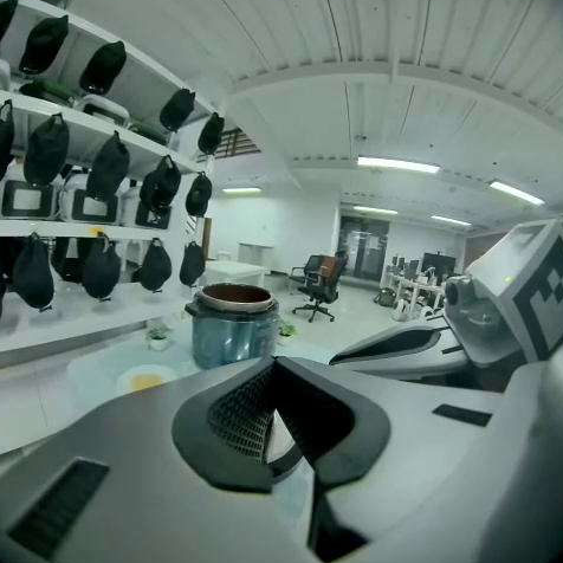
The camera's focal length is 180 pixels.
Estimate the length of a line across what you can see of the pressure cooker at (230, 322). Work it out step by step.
True span ~ 22.6 cm
Endpoints: (192, 329), (276, 315)
Span in the image = sqrt((276 - 192)**2 + (329 - 315)**2) = 85 px
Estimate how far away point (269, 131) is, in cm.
243.8
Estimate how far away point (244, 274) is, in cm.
174.1
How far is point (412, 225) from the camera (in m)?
4.29
